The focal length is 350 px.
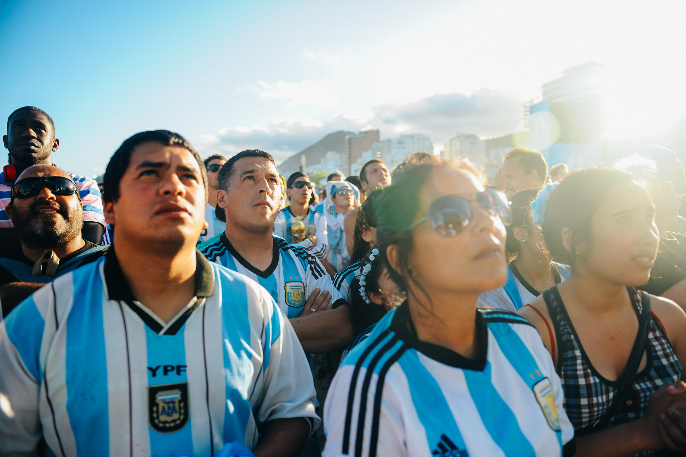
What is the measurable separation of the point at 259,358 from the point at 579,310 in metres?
1.77

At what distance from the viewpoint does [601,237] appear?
1.92 metres

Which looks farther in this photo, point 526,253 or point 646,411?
point 526,253

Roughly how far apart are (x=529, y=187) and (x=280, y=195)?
8.08 ft

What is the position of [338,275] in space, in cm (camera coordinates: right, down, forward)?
(-4, 46, 337)

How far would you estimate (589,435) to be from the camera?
5.65 feet

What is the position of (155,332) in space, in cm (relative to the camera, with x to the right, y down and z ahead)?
(-81, 45, 151)

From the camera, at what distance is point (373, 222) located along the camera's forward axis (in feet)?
7.52

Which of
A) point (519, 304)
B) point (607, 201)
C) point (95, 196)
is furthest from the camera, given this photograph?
point (95, 196)

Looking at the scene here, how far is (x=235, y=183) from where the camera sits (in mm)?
3199

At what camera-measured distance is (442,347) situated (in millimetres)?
1414

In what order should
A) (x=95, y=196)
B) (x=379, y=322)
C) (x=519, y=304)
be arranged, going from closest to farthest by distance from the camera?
(x=379, y=322)
(x=519, y=304)
(x=95, y=196)

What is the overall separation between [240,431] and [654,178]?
3.24m

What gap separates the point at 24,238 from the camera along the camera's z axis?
255 cm

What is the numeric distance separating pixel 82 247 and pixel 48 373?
1732mm

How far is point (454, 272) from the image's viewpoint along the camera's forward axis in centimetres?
142

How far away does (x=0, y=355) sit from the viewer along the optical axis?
1317mm

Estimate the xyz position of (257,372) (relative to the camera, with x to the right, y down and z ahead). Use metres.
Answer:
(-0.41, 0.70, 1.68)

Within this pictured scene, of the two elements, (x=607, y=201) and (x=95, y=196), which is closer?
(x=607, y=201)

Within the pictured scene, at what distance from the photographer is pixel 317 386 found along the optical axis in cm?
316

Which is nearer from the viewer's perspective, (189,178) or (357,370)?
(357,370)

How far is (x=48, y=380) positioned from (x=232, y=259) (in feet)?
5.40

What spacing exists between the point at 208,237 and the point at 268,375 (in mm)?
4499
